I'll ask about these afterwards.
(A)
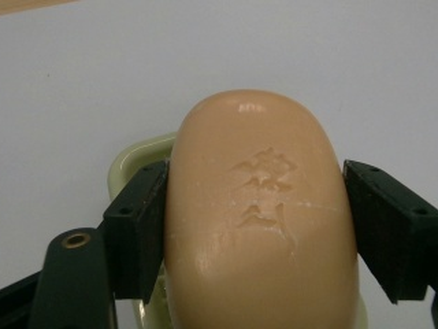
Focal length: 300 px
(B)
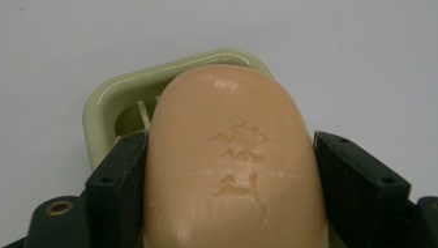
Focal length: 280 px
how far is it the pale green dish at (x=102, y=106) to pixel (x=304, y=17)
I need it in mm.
Best guess: 144 mm.
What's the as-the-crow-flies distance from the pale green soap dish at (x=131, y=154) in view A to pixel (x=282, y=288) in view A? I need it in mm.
Looks like 102 mm.
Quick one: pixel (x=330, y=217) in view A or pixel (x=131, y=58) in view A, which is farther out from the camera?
Pixel (x=131, y=58) in view A lies farther out.
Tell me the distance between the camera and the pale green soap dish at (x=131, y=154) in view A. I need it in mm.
I'd estimate 145 mm.
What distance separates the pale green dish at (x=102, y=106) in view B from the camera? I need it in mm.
That's 114 mm.
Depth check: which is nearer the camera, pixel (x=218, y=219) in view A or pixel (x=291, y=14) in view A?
Pretty sure it's pixel (x=218, y=219) in view A.
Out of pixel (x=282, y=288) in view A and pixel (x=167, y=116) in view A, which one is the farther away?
Probably pixel (x=167, y=116) in view A.
